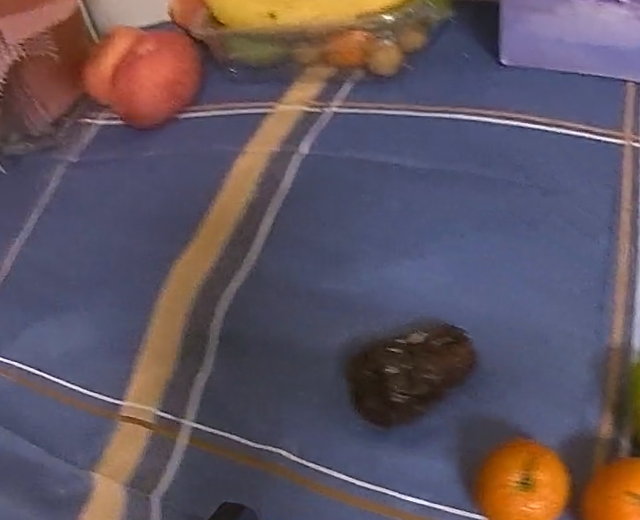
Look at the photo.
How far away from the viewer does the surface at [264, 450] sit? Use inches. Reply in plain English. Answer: The depth of the surface at [264, 450] is 9.3 inches.
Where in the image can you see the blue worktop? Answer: [478, 253]
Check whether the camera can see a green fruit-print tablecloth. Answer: No.
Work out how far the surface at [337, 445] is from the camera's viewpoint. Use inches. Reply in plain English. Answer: The depth of the surface at [337, 445] is 8.9 inches.
